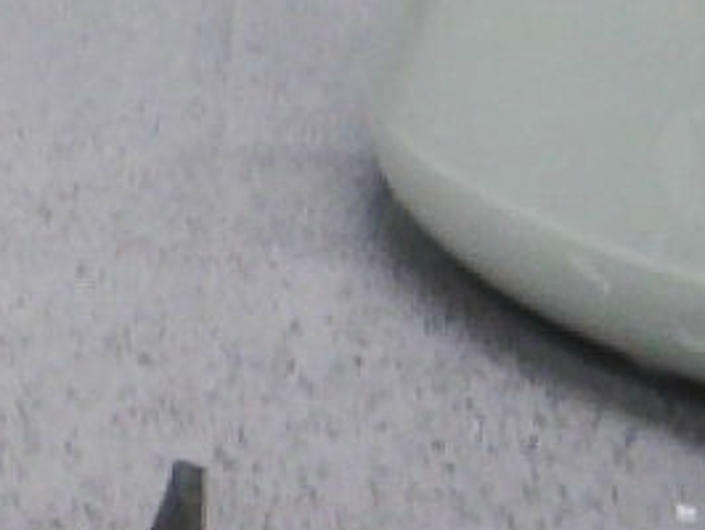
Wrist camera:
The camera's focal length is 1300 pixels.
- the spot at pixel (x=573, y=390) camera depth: 30.4 centimetres
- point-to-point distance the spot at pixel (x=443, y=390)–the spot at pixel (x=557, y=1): 8.6 centimetres
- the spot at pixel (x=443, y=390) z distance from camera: 29.7 centimetres
